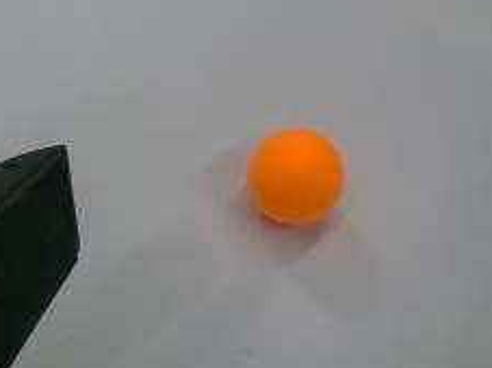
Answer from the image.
Could a parallel gripper set to 0.02 meters close around the ball? No.
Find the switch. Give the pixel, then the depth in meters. No switch in this image.
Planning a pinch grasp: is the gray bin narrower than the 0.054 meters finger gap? Not found.
